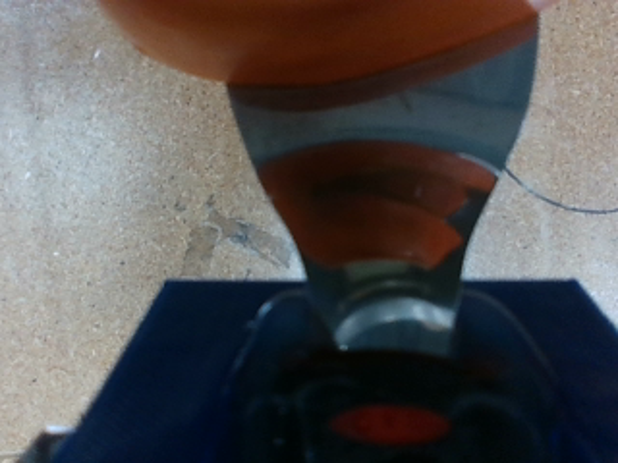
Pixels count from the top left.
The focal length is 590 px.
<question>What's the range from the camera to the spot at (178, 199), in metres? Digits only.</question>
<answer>0.248</answer>
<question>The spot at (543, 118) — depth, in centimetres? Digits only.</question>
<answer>25.6</answer>
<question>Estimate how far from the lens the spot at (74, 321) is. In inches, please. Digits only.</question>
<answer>10.0</answer>
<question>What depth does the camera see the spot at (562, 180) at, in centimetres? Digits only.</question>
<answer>26.2</answer>
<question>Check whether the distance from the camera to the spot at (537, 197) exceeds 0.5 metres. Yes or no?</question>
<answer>No</answer>
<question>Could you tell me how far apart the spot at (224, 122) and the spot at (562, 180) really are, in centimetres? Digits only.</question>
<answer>14.9</answer>
